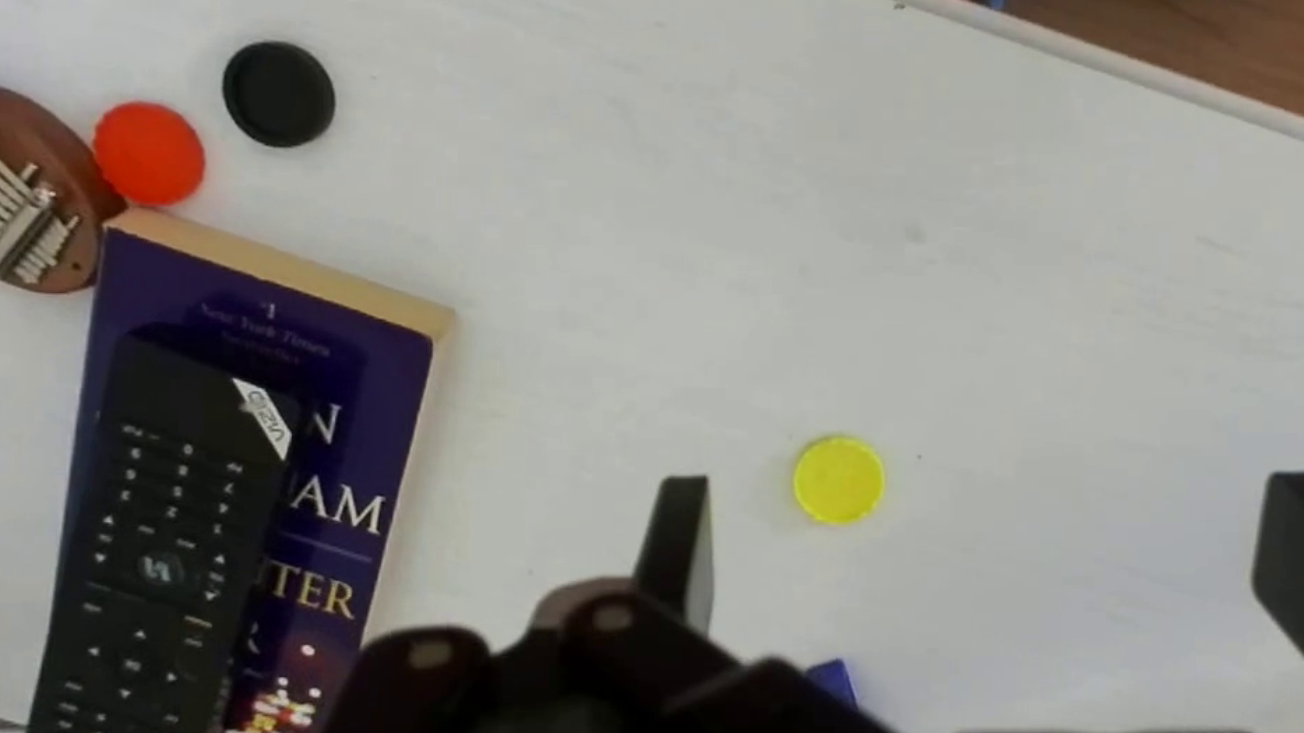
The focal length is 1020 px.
Question: If the red disc at (148,152) tows the book at (362,433) behind it, which way is the pair heading in the image, right or left?
Answer: left

Question: Turn the image upside down: which of the yellow disc at (838,479) or the thumb piano at (6,190) would now appear higher?
Answer: the yellow disc

Question: Which way does the thumb piano at (6,190) slide in the picture if it's pulled toward the yellow disc at (838,479), left or right?
Answer: right

